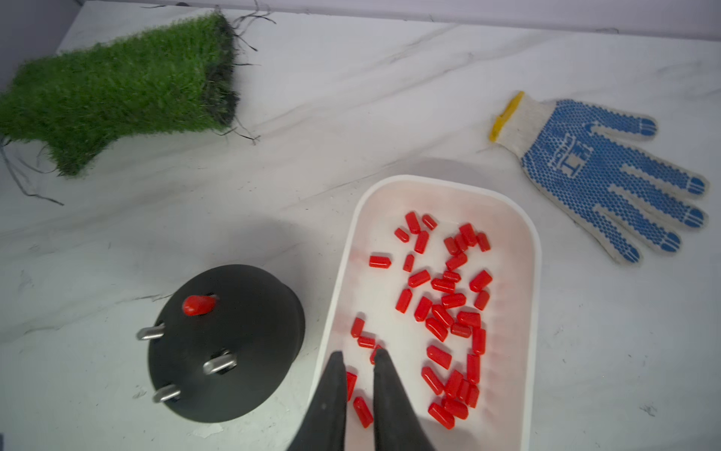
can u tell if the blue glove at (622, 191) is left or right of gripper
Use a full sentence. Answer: To line up with the blue glove at (622, 191), the gripper must shift right.
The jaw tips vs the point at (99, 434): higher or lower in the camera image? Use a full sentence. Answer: The jaw tips are higher in the camera image.
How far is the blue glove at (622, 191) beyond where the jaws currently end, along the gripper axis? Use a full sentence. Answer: The approach depth from the fingertips to the blue glove at (622, 191) is about 19.6 centimeters.
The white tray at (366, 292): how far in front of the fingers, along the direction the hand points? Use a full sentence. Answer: The approach depth from the fingertips to the white tray at (366, 292) is about 15.5 centimeters.
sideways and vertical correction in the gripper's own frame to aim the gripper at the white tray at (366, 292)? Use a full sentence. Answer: To center the white tray at (366, 292) on the tool axis, the gripper moves 1.0 centimeters to the right and 10.4 centimeters down.
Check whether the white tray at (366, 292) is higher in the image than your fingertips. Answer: Yes.
